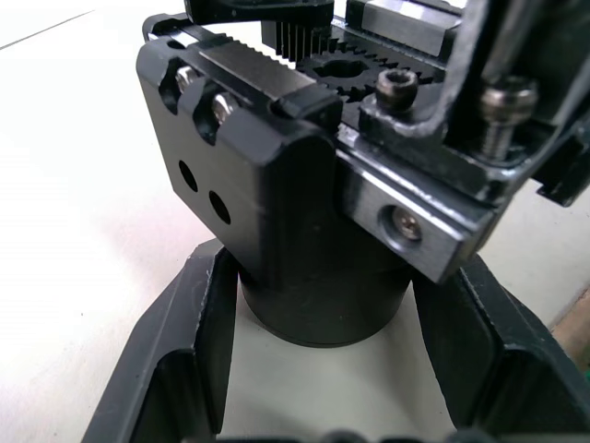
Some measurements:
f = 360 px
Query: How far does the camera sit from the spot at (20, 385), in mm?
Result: Approximately 87mm.
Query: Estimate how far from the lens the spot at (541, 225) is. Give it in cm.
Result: It's about 11.6cm away.
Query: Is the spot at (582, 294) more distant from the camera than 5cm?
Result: Yep
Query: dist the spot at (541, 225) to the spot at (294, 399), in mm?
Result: Roughly 95mm in a straight line.
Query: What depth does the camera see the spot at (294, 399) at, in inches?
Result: It's 3.4in away.
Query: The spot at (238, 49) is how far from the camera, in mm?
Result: Maybe 64mm.
